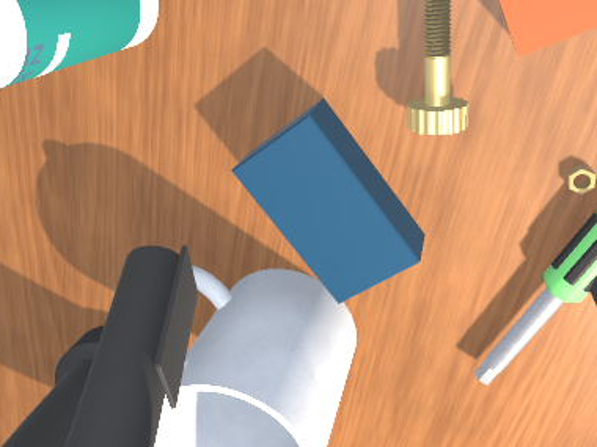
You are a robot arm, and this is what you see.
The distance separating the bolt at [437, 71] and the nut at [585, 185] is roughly 7.9 centimeters.
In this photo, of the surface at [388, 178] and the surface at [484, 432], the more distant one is the surface at [484, 432].
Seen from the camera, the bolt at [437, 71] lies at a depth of 20.8 centimeters.
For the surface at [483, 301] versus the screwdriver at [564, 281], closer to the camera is the screwdriver at [564, 281].
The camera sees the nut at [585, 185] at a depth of 22.6 centimeters.
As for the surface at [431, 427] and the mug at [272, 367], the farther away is the surface at [431, 427].
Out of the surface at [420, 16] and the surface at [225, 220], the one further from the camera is the surface at [225, 220].
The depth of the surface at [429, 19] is 20.2 centimeters.
